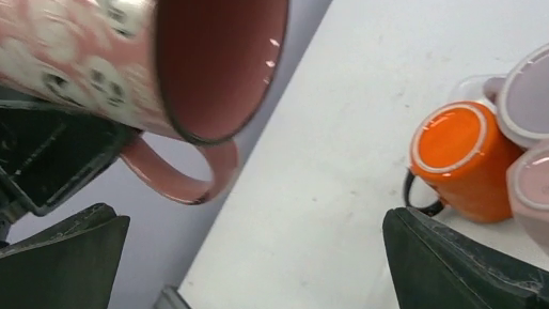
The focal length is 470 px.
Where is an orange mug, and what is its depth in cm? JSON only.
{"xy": [464, 153], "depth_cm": 38.7}
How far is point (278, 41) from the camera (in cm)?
20.7
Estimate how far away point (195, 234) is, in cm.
87.1
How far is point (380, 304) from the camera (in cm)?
48.5
